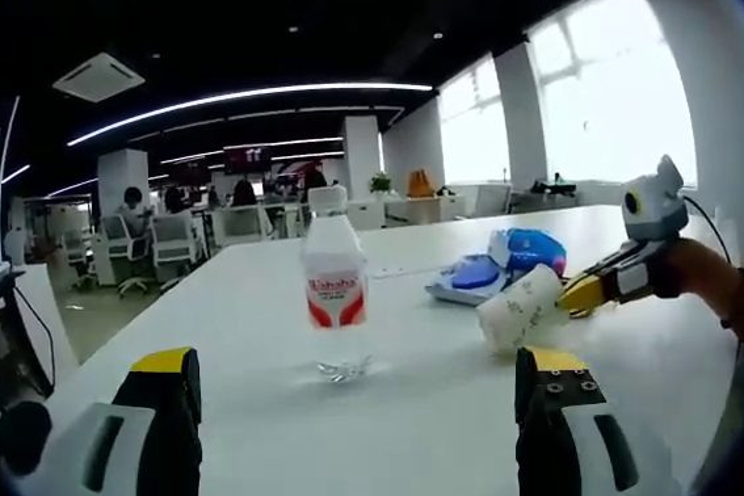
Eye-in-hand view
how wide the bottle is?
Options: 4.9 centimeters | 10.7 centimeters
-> 4.9 centimeters
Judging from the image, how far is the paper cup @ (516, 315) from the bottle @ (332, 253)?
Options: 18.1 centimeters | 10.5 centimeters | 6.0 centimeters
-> 18.1 centimeters
